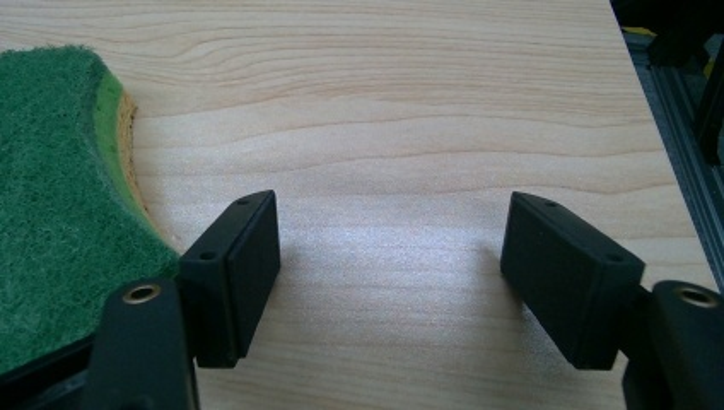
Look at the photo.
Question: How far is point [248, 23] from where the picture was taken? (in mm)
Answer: 158 mm

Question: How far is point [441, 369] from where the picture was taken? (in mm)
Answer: 98 mm

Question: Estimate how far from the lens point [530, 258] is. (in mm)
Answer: 83 mm

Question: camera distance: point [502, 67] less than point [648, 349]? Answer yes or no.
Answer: No

